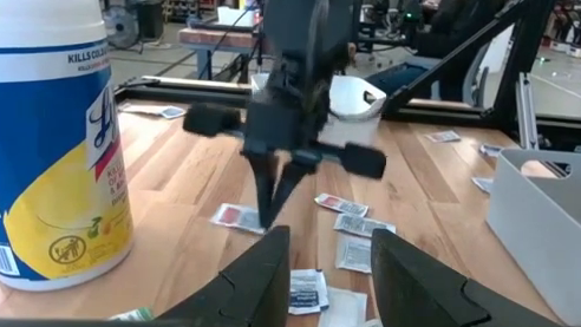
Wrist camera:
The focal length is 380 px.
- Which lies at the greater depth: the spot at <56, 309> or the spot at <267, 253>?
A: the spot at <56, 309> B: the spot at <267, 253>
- A
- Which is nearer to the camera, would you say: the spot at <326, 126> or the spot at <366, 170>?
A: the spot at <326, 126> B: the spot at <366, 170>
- B
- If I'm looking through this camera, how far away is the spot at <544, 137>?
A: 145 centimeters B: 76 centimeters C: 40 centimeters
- B
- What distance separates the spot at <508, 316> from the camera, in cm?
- 6 centimeters
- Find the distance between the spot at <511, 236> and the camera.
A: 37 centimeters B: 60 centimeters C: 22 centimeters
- A
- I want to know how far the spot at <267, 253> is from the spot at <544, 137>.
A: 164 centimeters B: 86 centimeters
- B
